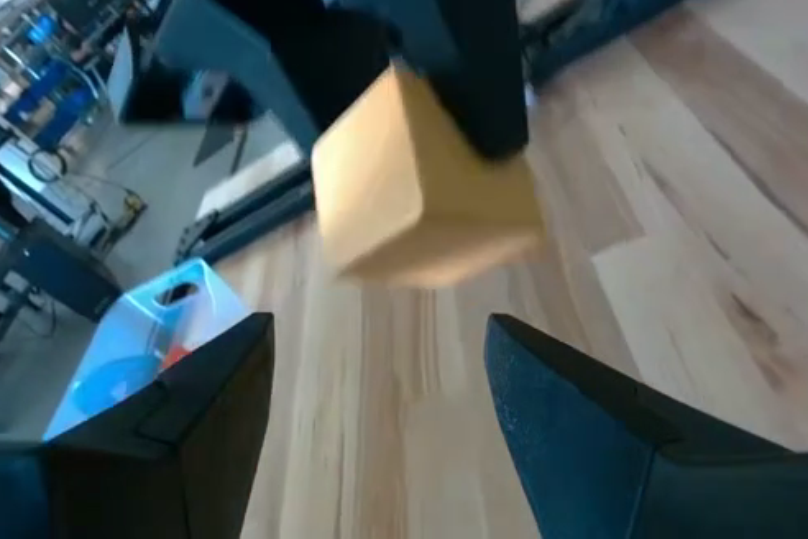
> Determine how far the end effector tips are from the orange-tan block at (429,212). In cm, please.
3.8 cm
